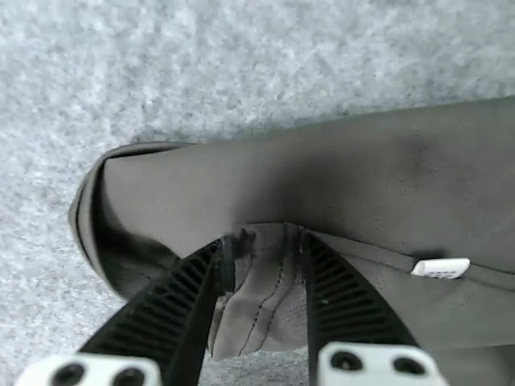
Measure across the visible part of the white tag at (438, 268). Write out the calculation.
True size: about 2.0 cm
Endpoints: (413, 268), (467, 268)
Size in pixels = 467 - 413 = 54 px
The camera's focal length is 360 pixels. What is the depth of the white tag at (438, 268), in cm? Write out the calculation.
Distance from the camera = focal length * true size / size in pixels = 360 * 2.0 / 54 = 13.3 cm
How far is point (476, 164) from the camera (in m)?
0.12
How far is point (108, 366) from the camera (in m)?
0.07
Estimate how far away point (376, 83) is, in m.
0.12
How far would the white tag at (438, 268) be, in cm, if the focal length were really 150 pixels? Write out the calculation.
Distance from the camera = focal length * true size / size in pixels = 150 * 2.0 / 54 = 5.6 cm
